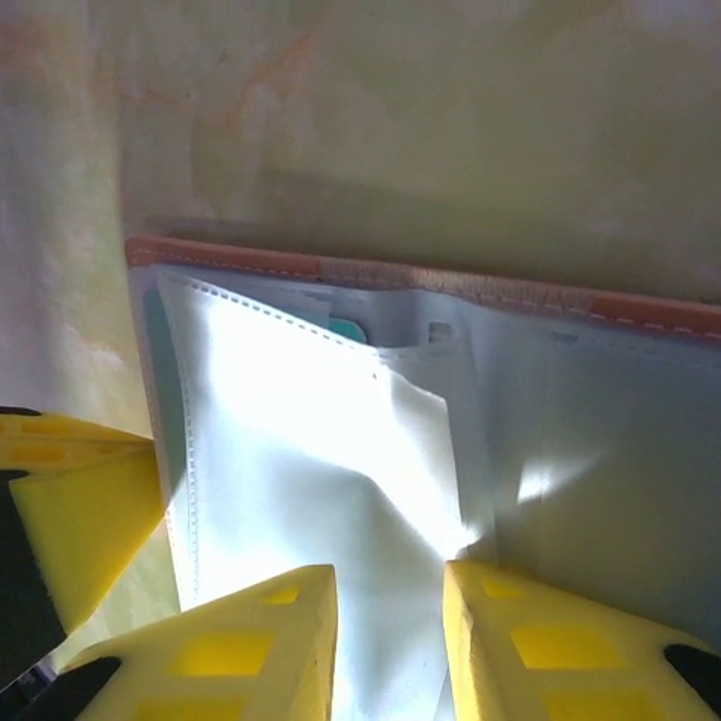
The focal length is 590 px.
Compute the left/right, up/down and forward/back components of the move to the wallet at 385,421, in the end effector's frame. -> left 0.1 cm / up 2.4 cm / forward 1.2 cm
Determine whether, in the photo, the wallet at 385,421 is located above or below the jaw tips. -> above
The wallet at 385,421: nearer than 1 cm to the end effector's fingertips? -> no
